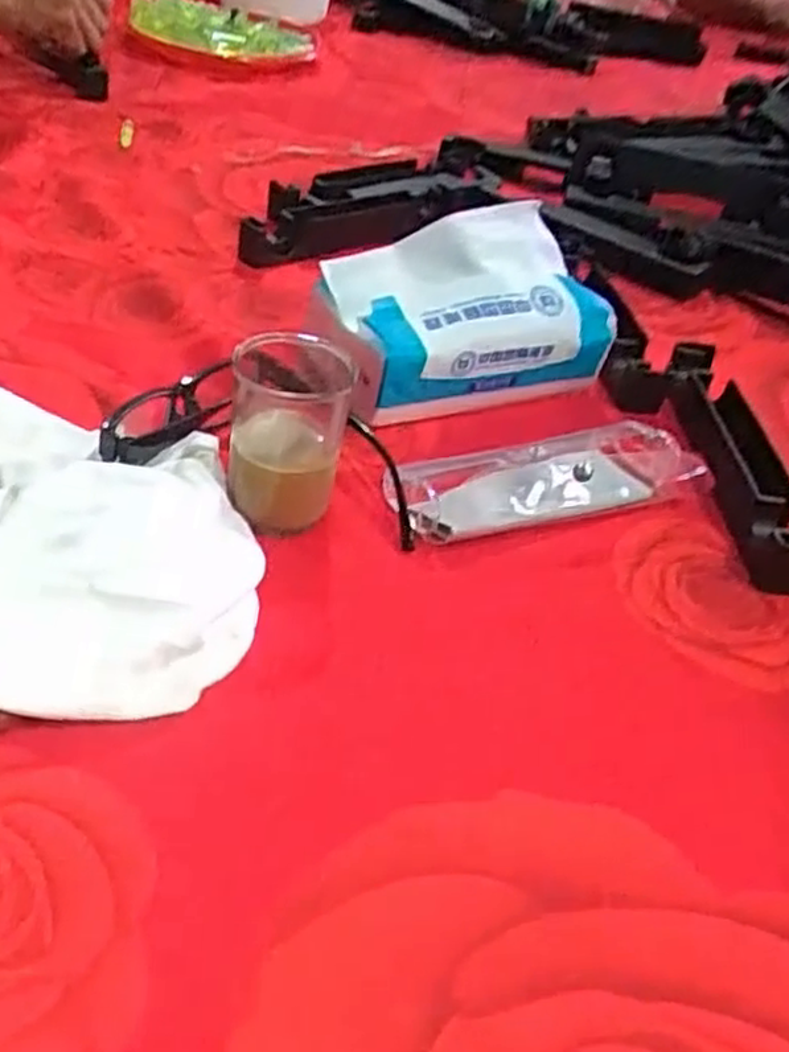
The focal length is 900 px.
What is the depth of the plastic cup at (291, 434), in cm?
41.0
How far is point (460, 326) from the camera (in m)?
0.470
